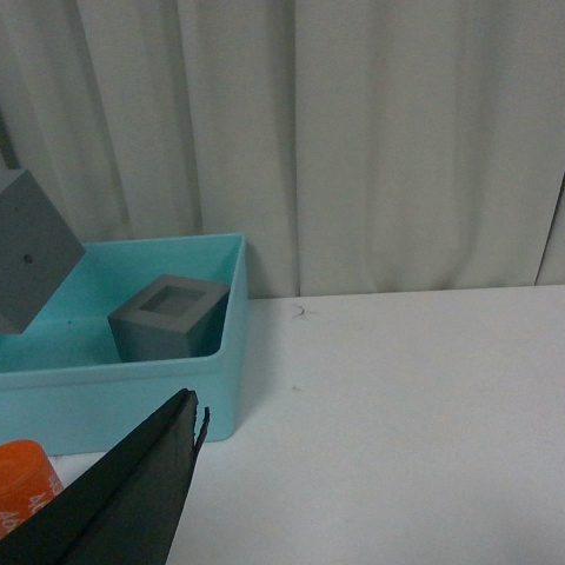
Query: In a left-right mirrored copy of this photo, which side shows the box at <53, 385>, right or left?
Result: Right.
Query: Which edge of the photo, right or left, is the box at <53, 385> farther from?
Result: Right.
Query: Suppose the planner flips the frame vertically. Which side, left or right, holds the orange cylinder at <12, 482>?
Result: Left.
